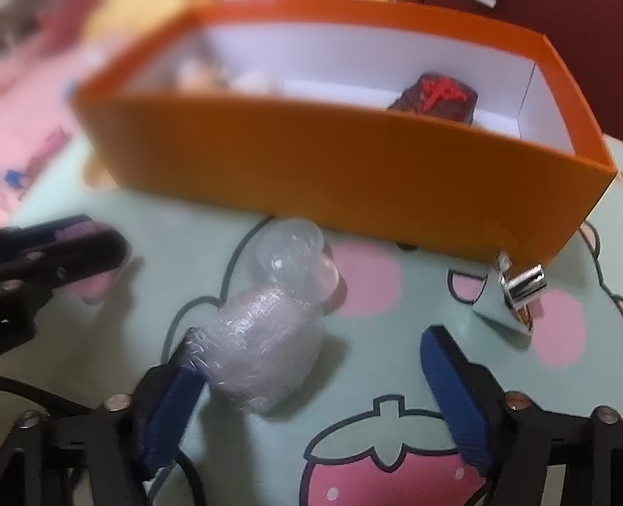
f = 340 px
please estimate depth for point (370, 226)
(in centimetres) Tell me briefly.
From where the picture was taken, point (370, 226) is about 14.1cm away.
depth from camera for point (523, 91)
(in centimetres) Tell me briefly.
The camera sees point (523, 91) at a depth of 17.1cm.
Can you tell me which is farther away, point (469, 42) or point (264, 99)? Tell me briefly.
Checking point (469, 42) against point (264, 99), the farther from the camera turns out to be point (469, 42).
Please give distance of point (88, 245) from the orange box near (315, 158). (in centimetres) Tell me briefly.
The actual distance between point (88, 245) and the orange box near (315, 158) is close to 9.9cm.
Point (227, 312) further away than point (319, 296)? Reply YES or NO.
NO
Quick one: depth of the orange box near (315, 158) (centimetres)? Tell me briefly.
The z-distance from the camera to the orange box near (315, 158) is 11.9cm.
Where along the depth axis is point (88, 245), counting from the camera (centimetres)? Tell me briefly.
From where the picture was taken, point (88, 245) is about 12.1cm away.
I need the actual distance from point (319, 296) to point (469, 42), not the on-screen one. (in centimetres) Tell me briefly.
The direct distance between point (319, 296) and point (469, 42) works out to 17.1cm.
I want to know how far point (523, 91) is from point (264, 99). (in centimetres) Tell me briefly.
The real-world distance between point (523, 91) and point (264, 99) is approximately 17.4cm.
